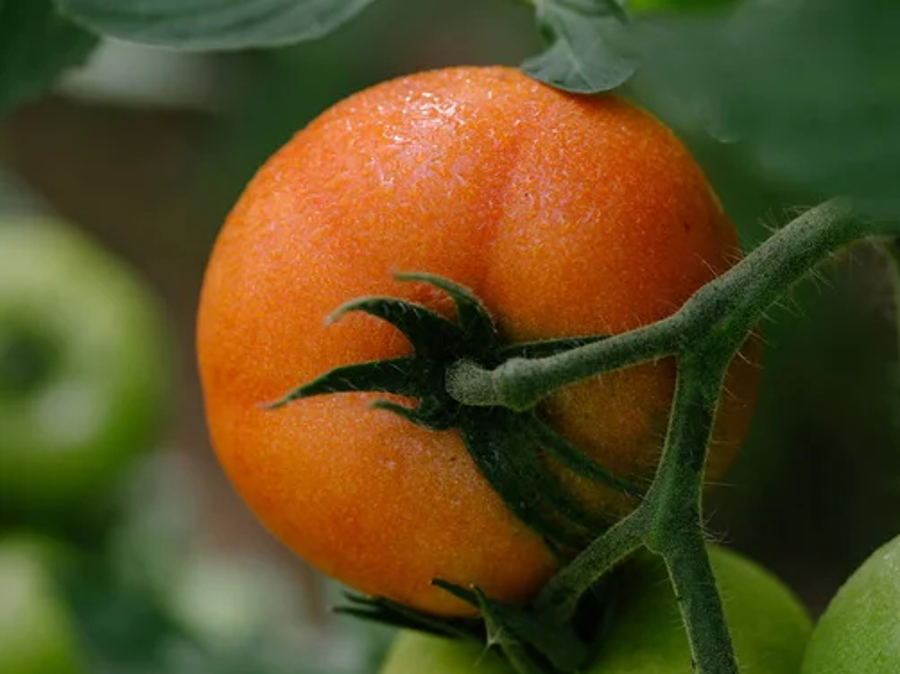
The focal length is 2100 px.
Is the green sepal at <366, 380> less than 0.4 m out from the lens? Yes
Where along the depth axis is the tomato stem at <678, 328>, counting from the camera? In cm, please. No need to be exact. It's 26 cm away.
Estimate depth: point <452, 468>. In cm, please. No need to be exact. 28 cm from the camera.
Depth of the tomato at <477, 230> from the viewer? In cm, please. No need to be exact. 28 cm.
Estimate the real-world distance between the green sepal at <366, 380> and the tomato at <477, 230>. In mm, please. approx 25 mm
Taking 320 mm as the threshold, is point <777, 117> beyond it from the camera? No
